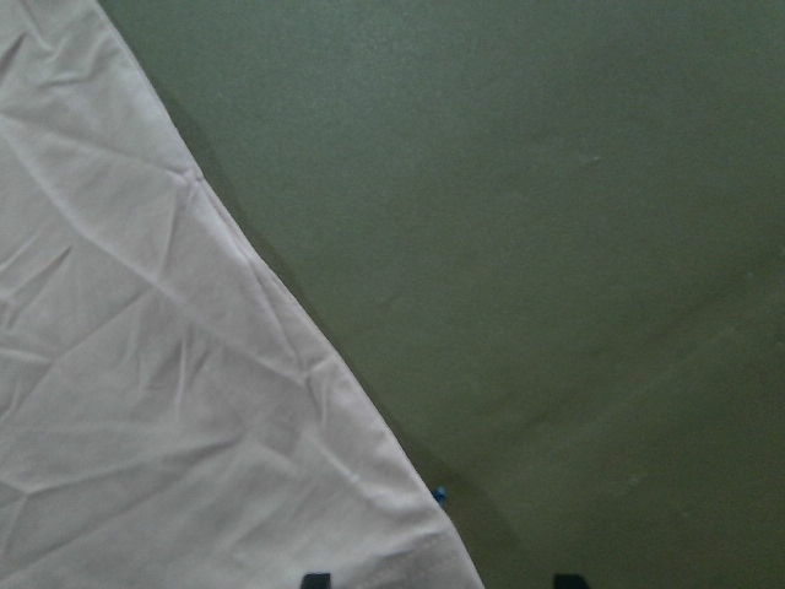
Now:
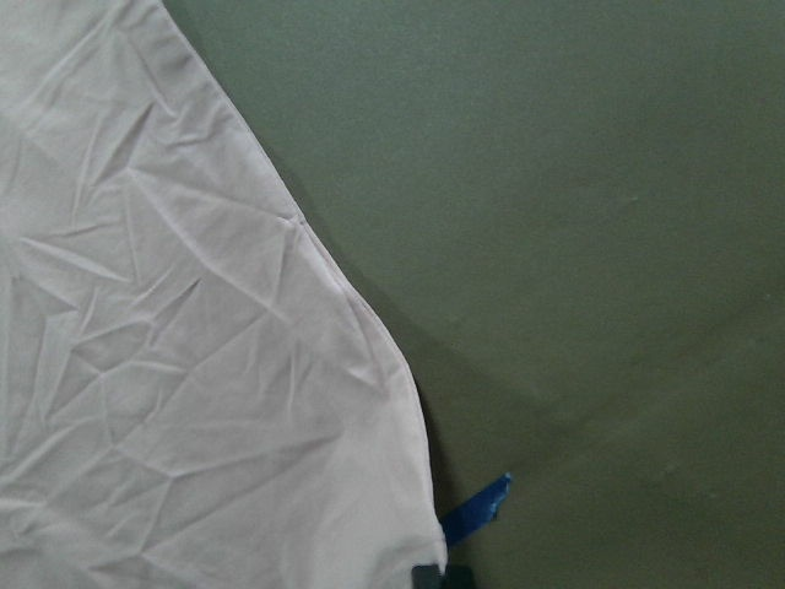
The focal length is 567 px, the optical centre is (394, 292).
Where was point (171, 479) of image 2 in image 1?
[26, 496]
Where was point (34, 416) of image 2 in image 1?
out of view
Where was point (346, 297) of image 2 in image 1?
[253, 270]
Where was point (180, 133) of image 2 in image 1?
[56, 70]
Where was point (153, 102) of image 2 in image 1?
[25, 33]
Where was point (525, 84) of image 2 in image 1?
[470, 21]
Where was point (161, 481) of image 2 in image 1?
[14, 499]
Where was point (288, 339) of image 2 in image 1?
[178, 322]
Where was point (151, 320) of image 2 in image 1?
[9, 298]
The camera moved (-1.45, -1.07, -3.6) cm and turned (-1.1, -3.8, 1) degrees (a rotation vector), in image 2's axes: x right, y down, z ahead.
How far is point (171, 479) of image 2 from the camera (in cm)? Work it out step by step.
Same point in image 1: (26, 496)
Lens distortion: small
With the camera's turn undone = (26, 496) rotated by (1.1, 3.8, -1) degrees = (83, 482)
Disparity in x = 83 - 171 = -88 px
Pixels from centre = 83 - 394 = -311 px
Depth = (focal length * move right - pixels from centre * move ahead) / disparity = (567 * (-1.45) - (-311) * (-3.6)) / (-88) = (-822.15 - 1119.6) / (-88) = -1941.75 / (-88) = 22.1 cm
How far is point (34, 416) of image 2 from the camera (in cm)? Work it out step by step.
Same point in image 1: out of view, so can't triangulate
Depth by eye ~ 22.8 cm
